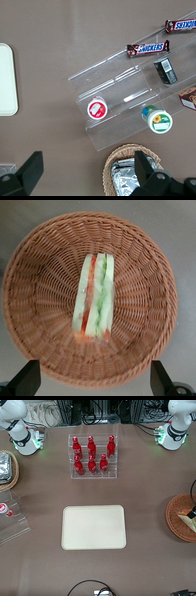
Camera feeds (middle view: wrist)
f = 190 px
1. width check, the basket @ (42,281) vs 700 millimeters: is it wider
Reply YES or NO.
NO
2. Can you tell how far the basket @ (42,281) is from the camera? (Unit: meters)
0.355
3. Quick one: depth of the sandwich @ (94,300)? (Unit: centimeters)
26.0
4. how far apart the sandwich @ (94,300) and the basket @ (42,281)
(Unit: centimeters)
14.9
